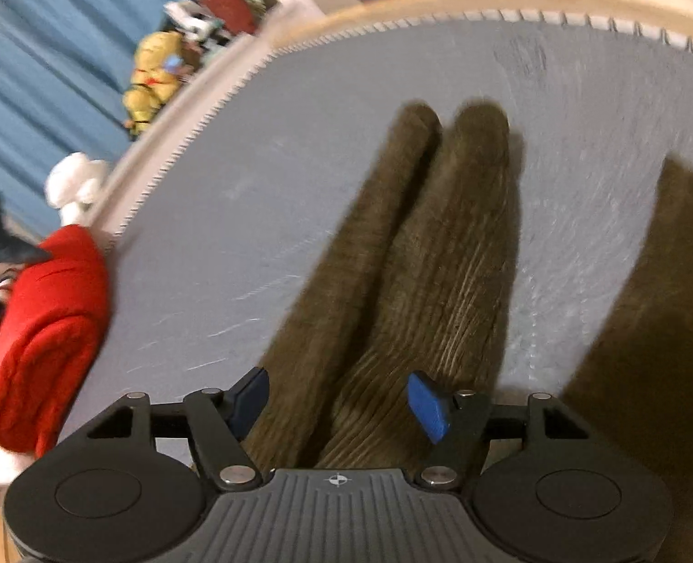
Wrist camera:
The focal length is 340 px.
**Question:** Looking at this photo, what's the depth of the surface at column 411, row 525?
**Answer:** 4.3 centimeters

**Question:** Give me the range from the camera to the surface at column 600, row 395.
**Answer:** 12.8 centimeters

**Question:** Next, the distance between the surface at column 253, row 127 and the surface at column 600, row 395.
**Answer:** 70.1 centimeters

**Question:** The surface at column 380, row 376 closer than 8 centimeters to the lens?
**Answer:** No

